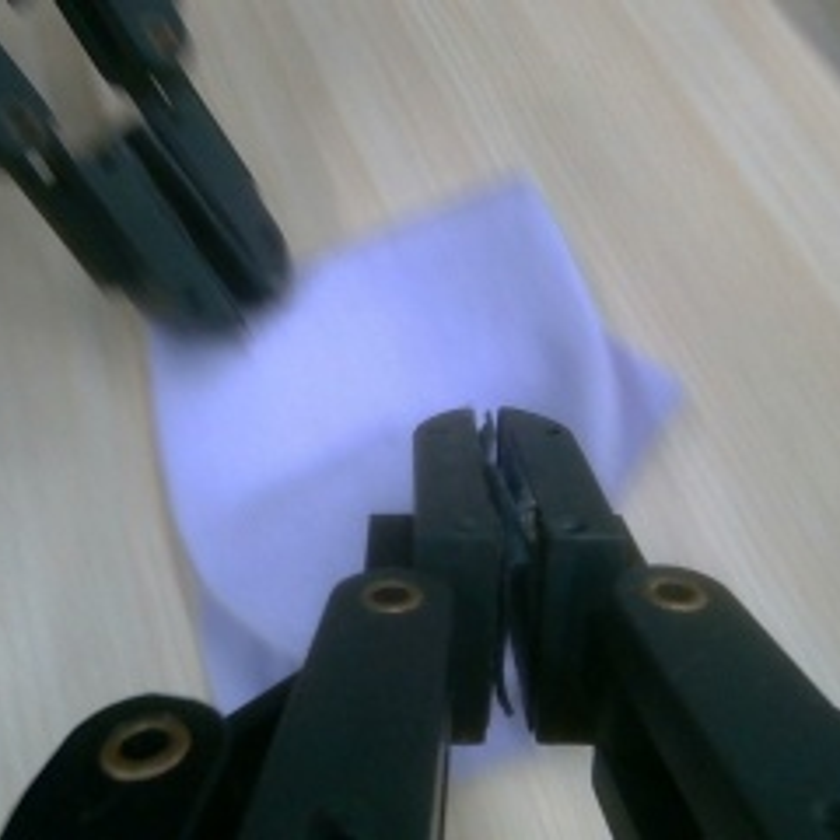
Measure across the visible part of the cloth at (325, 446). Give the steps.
Real span ≈ 9.6 cm
Edge pixels: (180, 528), (587, 301)
Span in the image = √((587 − 180)² + (528 − 301)²) = 466 px
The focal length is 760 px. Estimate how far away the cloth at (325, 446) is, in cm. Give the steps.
Distance = focal length × real span ÷ span in the image = 760 × 9.6 ÷ 466 = 15.7 cm
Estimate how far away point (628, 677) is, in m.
0.059
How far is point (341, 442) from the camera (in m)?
0.151
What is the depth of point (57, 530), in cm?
14.7
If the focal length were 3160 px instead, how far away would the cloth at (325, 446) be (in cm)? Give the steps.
Distance = focal length × real span ÷ span in the image = 3160 × 9.6 ÷ 466 = 65.1 cm
